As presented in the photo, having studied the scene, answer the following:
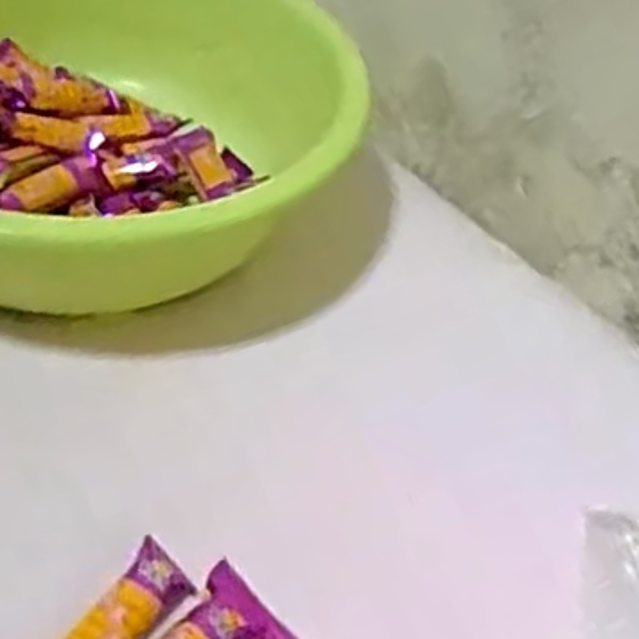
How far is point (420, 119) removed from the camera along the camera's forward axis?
0.760 metres

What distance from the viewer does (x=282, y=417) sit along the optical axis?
0.630 metres

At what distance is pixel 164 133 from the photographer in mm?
682

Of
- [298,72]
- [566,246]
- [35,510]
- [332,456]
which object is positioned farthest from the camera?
[298,72]

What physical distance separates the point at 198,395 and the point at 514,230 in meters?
0.252

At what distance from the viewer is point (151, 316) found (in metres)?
0.590

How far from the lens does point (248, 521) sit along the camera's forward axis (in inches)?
24.17

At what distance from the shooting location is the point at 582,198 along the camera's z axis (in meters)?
0.670

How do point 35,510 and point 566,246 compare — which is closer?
point 35,510

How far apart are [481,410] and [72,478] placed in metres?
0.251

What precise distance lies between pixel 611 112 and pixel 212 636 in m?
0.378

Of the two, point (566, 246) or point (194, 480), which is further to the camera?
point (566, 246)

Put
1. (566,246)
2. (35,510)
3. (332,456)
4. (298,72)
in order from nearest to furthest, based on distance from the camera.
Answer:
(35,510) → (332,456) → (566,246) → (298,72)

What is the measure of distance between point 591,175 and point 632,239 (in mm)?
45

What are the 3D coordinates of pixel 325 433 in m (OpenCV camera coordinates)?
(0.003, 0.066, 0.637)

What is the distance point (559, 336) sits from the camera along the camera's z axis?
27.58 inches

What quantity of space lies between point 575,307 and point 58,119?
1.153 feet

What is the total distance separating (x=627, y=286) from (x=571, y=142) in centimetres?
9.2

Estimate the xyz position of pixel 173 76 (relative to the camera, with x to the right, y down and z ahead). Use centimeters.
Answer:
(-10.8, -18.0, 77.4)

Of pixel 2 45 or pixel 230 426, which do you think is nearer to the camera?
pixel 230 426

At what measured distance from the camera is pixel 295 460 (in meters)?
0.627

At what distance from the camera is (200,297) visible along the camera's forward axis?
0.600 metres

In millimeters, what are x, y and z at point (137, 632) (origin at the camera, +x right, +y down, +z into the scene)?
(-75, 127, 444)
